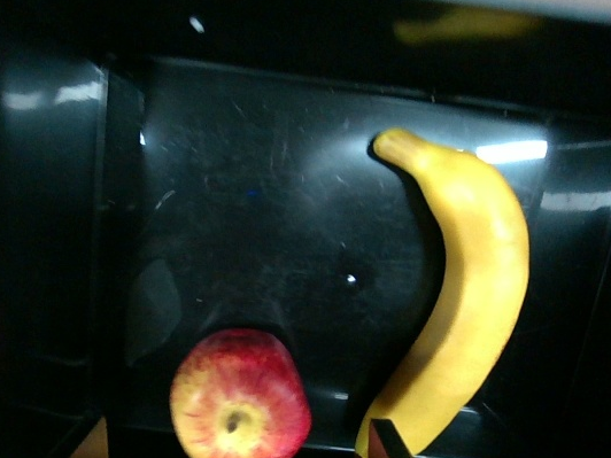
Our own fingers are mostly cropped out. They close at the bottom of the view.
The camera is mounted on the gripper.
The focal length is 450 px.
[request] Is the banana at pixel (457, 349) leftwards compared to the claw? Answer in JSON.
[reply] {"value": false}
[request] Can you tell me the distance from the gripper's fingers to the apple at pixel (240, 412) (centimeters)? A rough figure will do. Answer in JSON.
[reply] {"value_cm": 4}
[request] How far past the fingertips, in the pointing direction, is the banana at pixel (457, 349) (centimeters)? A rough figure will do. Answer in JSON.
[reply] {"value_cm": 6}
